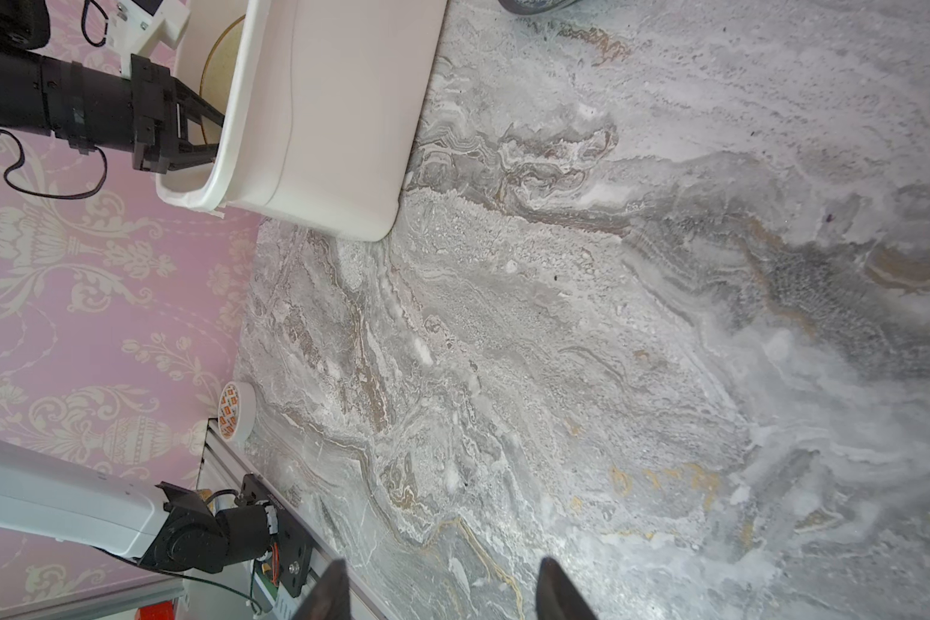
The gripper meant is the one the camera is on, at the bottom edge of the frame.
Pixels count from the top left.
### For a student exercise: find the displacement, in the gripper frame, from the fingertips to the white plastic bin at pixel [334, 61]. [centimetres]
8.9 to the left, 14.1 up, 34.1 forward

